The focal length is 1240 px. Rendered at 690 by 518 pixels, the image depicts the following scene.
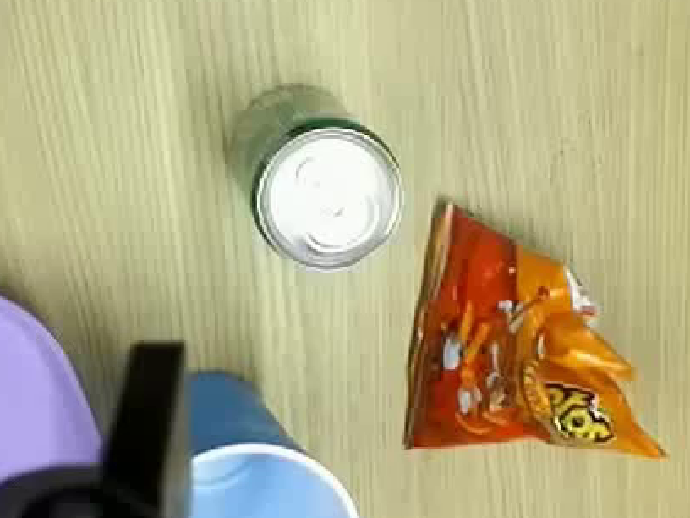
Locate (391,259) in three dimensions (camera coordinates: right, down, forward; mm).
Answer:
(21, 0, 575)

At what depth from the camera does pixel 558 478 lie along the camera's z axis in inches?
24.68

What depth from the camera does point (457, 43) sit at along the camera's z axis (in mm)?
554

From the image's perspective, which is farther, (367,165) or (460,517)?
(460,517)

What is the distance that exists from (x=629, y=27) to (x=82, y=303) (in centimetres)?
27.7

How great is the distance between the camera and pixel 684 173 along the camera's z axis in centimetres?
59.3

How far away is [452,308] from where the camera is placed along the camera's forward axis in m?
0.560

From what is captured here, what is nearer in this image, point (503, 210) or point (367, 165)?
point (367, 165)

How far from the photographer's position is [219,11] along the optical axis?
0.528m

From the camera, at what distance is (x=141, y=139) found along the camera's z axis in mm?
538

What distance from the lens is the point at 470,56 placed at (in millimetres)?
557

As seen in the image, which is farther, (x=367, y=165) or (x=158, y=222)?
(x=158, y=222)

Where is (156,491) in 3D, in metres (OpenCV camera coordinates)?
(-0.019, 0.024, 0.126)

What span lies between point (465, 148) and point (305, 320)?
0.355 ft

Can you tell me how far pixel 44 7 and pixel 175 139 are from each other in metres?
0.078

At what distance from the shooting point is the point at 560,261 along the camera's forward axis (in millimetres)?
593

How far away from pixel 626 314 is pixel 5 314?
0.961 ft
